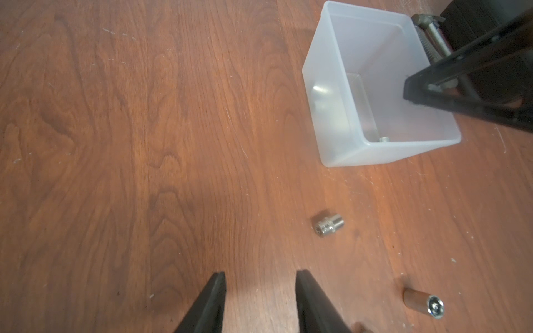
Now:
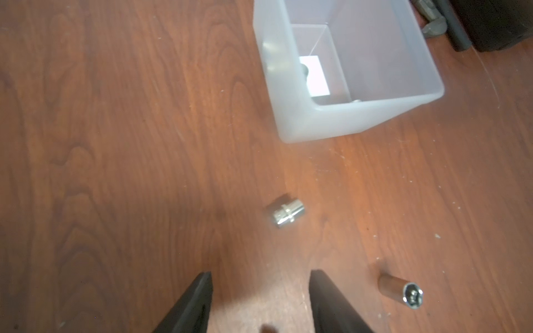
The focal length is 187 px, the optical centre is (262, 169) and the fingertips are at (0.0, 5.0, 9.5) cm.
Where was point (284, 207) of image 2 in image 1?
[326, 219]
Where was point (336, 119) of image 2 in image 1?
[375, 151]
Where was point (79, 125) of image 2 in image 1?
[171, 138]
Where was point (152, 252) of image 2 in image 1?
[220, 245]
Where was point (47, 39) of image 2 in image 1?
[151, 72]
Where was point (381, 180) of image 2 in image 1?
[404, 205]
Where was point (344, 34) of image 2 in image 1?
[375, 83]
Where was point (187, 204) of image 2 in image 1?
[248, 209]
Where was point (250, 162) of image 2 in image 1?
[298, 180]
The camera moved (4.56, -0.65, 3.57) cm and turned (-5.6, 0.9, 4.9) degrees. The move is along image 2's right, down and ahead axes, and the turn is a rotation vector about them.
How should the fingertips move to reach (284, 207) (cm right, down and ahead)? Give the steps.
In image 1: (326, 219)
Lens distortion: small
Corrected for the turn = (326, 219) rotated by (5.6, -0.9, -4.9) degrees = (325, 194)
Disparity in x = 325 - 284 = 41 px
Pixels from centre = 325 - 262 = 63 px
Depth = (focal length * move right - pixels from centre * move ahead) / disparity = (187 * 4.56 - 63 * 3.57) / 41 = (852.72 - 224.91) / 41 = 627.81 / 41 = 15.3 cm
Right of the camera: about 1.8 cm
Down from the camera: about 2.9 cm
From the fingertips = (right, down, depth) - fingertips = (1.8, 2.9, 15.3) - (0.0, 5.0, 9.5) = (1.8, -2.1, 5.8) cm
Between the fingers? no
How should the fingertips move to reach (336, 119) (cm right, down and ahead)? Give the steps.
In image 1: (375, 151)
Lens distortion: small
Corrected for the turn = (375, 151) rotated by (5.6, -0.9, -4.9) degrees = (370, 123)
Disparity in x = 370 - 336 = 34 px
Pixels from centre = 370 - 262 = 108 px
Depth = (focal length * move right - pixels from centre * move ahead) / disparity = (187 * 4.56 - 108 * 3.57) / 34 = (852.72 - 385.56) / 34 = 467.16 / 34 = 13.7 cm
Right of the camera: about 5.4 cm
Down from the camera: about -3.5 cm
From the fingertips = (right, down, depth) - fingertips = (5.4, -3.5, 13.7) - (0.0, 5.0, 9.5) = (5.4, -8.5, 4.2) cm
Between the fingers? no
